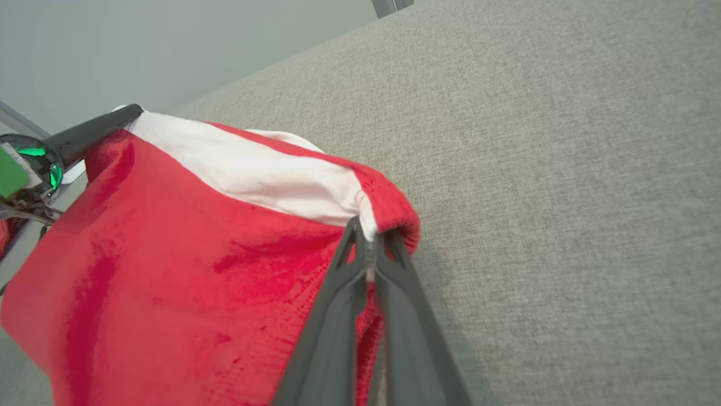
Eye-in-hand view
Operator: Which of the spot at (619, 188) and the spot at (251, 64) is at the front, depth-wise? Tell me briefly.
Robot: Going with the spot at (619, 188).
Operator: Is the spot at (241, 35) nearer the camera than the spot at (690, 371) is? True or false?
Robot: false
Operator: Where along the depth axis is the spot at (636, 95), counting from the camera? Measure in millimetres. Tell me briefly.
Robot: It's roughly 125 mm from the lens.
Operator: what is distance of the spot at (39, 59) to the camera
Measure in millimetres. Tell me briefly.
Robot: I'd estimate 611 mm.
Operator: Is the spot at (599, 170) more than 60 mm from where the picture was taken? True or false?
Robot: true
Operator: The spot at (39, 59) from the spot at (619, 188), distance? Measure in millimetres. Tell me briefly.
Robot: It's about 979 mm.
